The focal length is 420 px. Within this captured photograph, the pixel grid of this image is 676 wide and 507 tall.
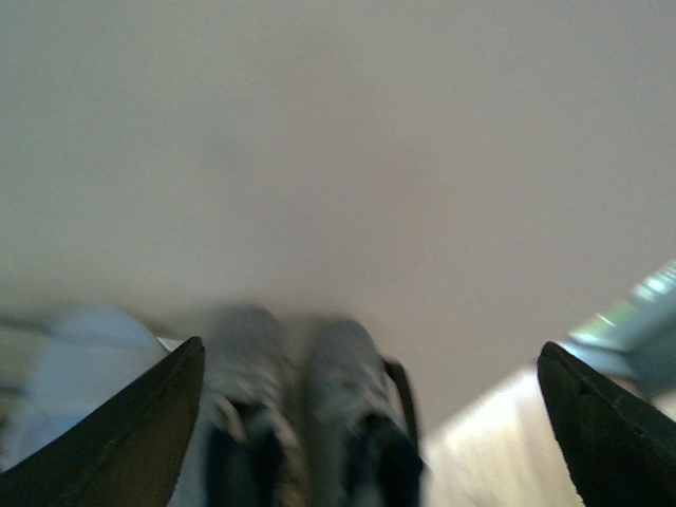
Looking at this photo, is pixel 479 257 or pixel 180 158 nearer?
pixel 180 158

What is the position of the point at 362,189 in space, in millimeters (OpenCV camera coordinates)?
(17, -47, 288)

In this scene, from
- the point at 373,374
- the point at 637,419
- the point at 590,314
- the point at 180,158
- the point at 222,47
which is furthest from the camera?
the point at 590,314

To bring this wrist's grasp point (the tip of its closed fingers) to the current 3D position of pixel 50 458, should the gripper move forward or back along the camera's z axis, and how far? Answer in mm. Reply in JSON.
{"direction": "back", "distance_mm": 39}

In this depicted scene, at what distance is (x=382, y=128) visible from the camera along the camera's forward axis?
25.3 centimetres

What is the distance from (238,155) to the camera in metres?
0.265

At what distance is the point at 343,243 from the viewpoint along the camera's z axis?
1.081ft

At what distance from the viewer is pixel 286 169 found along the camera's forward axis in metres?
0.275

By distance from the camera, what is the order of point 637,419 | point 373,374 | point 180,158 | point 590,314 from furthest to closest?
point 590,314
point 373,374
point 180,158
point 637,419

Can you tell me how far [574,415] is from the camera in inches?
3.32

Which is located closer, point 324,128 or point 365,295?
point 324,128

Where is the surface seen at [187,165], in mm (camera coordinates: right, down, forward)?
(-97, -60, 271)

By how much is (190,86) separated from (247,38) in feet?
0.141

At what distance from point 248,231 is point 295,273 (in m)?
0.059

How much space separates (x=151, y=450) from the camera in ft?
0.249

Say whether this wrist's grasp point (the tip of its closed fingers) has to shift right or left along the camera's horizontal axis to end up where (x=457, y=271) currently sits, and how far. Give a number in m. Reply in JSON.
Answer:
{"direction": "right", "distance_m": 0.095}

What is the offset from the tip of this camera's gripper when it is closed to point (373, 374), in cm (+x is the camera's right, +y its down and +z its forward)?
(2.0, 6.9, 23.0)

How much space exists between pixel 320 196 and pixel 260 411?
0.501ft

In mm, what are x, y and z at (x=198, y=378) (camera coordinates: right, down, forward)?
(-32, 27, 95)

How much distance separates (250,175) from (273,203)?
0.027 meters

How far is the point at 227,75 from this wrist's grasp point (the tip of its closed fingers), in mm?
187

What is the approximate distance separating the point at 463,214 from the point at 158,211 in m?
0.221

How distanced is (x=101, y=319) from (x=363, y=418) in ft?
0.701

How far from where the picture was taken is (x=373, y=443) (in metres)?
0.280

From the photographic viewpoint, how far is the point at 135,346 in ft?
1.021

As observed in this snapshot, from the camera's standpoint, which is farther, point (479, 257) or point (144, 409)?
point (479, 257)

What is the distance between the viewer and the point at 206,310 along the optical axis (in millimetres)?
396
